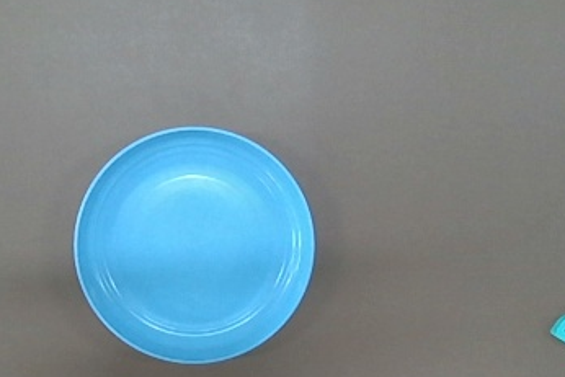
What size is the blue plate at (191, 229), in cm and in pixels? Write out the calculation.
True size ≈ 19.7 cm
Edges: (74, 245), (314, 245)
Apparent size = 314 - 74 = 240 px
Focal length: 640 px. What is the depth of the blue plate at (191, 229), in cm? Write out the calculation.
Distance = focal length * true size / apparent size = 640 * 19.7 / 240 = 52.5 cm
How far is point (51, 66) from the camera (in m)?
0.512
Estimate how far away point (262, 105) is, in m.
0.522
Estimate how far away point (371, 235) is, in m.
0.546
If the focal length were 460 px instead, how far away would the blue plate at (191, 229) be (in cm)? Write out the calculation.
Distance = focal length * true size / apparent size = 460 * 19.7 / 240 = 37.8 cm
